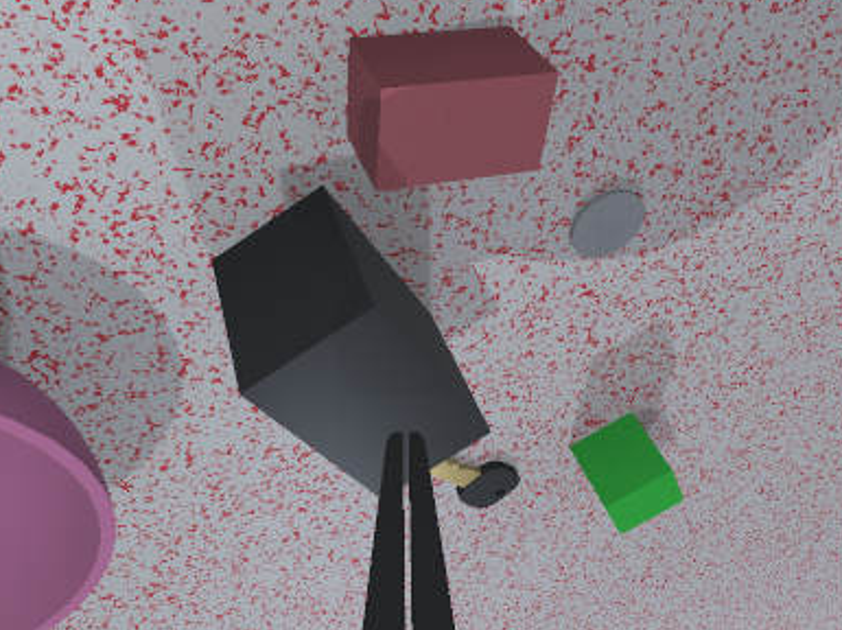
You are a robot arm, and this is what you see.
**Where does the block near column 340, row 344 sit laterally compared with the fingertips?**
About 1.2cm left, I think.

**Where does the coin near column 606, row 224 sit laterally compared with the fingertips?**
About 5.5cm right, I think.

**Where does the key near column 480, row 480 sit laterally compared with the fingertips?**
About 2.8cm right, I think.

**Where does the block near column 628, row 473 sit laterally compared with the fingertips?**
About 7.8cm right, I think.

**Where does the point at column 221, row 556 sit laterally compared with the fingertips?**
About 5.8cm left, I think.

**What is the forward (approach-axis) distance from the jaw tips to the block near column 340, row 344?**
Approx. 3.2cm.

